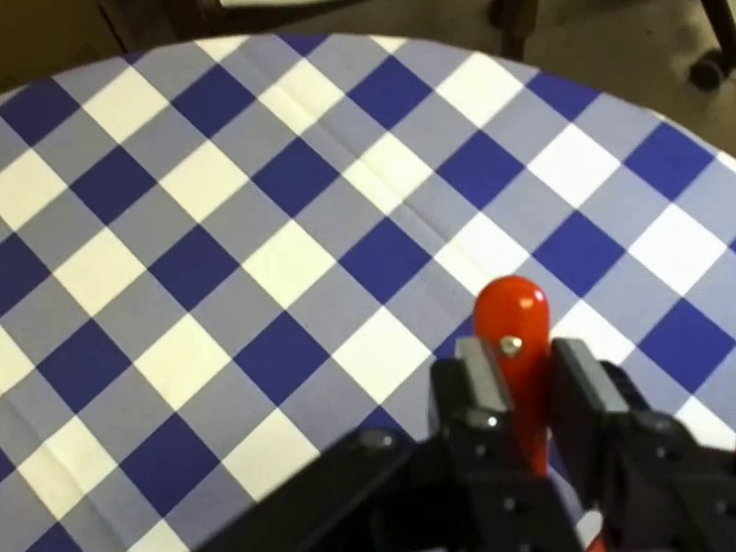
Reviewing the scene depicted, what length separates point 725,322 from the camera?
1.403ft

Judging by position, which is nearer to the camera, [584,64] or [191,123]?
[191,123]

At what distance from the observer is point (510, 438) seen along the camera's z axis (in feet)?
0.400

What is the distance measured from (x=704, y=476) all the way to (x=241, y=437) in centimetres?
34.6

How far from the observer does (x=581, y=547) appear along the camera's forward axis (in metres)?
0.088

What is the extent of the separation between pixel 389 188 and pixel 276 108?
3.89 inches

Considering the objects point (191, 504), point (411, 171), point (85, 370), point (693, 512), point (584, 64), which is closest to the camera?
point (693, 512)

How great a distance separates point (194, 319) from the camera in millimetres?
451

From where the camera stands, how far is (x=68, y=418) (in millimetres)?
433

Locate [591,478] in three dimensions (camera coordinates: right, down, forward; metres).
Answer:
(0.042, 0.038, 0.134)

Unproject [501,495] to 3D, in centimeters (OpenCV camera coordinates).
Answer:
(1.8, 3.0, 9.9)

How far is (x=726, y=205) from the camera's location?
454 mm

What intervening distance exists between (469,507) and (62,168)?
0.464 metres

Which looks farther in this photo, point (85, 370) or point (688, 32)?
point (688, 32)

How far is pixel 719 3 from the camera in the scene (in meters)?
1.238

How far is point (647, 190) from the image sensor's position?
0.462 m

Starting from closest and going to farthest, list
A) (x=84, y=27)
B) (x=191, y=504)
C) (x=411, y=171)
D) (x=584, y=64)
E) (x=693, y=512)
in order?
(x=693, y=512)
(x=191, y=504)
(x=411, y=171)
(x=84, y=27)
(x=584, y=64)

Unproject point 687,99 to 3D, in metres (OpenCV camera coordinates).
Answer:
(0.588, -0.324, 1.342)

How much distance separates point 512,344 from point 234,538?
0.295ft

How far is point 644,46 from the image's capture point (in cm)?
138.0

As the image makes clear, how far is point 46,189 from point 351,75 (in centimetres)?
21.8

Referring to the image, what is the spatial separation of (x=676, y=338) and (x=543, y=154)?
0.143 metres

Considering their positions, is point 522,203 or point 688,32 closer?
point 522,203
